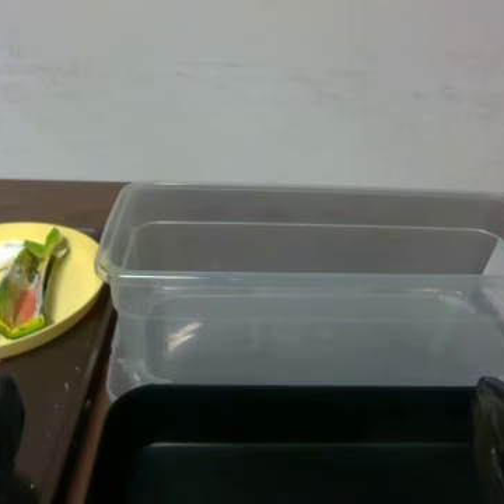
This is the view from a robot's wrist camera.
<question>What is the up/down distance the TCP must travel in the tool frame to align with the black tray near (226, 445)? Use inches.</question>
<answer>Down: 5.9 inches</answer>
<question>How far forward along the tool axis does the black tray near (226, 445) sit relative to the gripper's fingertips? Use inches.</question>
<answer>5.0 inches</answer>
<question>Could you work out how far sideways the hand has to go to line up with the black tray near (226, 445)? Use inches.</question>
<answer>Left: 0.4 inches</answer>
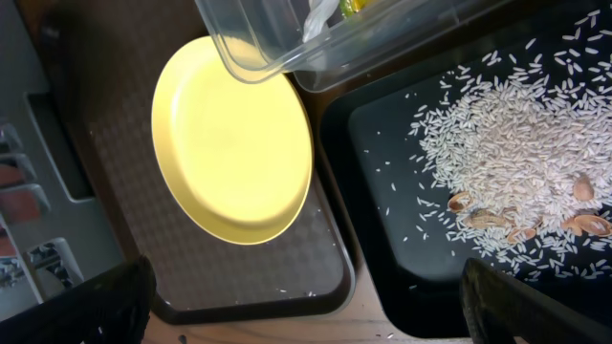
<question>What is the up/down distance the TCP must travel in the tool frame to align with the black tray near (368, 118)? Use inches.</question>
<answer>Up: 0.3 inches</answer>
<question>How far forward along the tool axis does the black tray near (368, 118) sit relative to the gripper's fingertips? Use inches.</question>
<answer>6.5 inches</answer>
<question>Could you work out how far sideways the hand has to go to line up with the black tray near (368, 118)? Use inches.</question>
<answer>Right: 2.0 inches</answer>
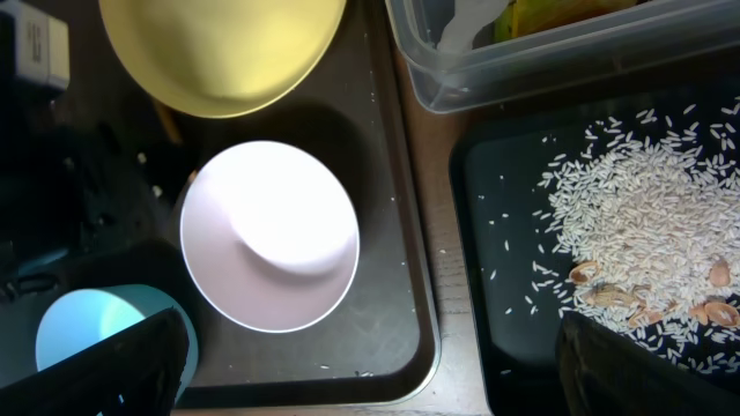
<question>What is the up/down distance the TCP must travel in the tool frame to align with the black tray near (502, 149)? Use inches.</question>
<answer>Up: 0.2 inches</answer>
<question>How far forward along the tool axis does the round white bowl near (271, 231) sit relative to the gripper's fingertips? Use inches.</question>
<answer>6.8 inches</answer>
<question>Could you work out how far sideways the hand has to go to line up with the round white bowl near (271, 231)? Use inches.</question>
<answer>Left: 2.8 inches</answer>
